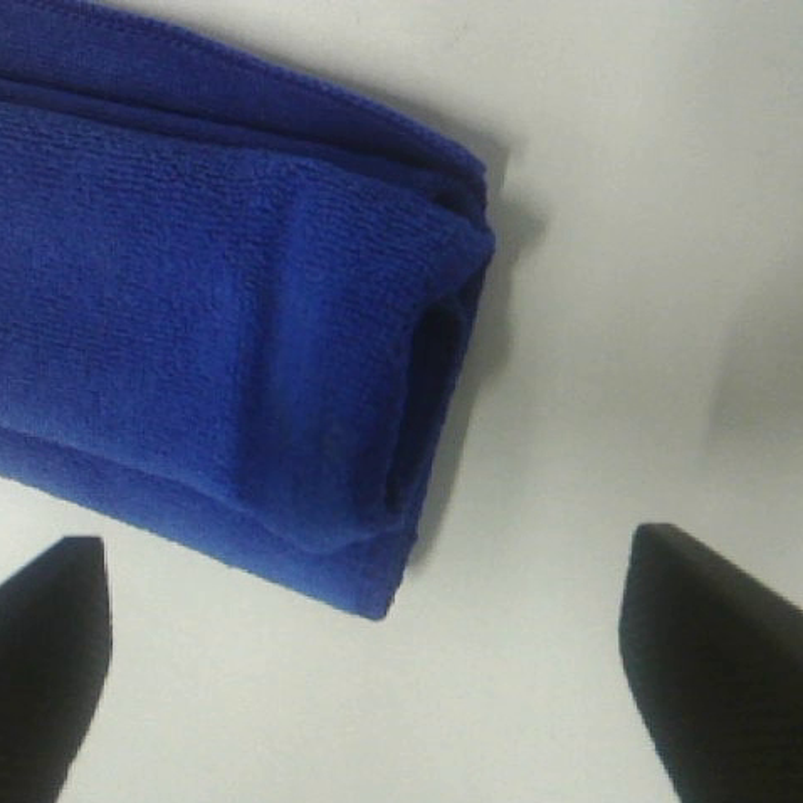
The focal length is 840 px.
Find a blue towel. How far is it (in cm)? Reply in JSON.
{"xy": [148, 272], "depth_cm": 15.1}
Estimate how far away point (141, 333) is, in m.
0.154
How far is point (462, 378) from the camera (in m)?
0.163
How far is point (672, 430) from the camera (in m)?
0.153
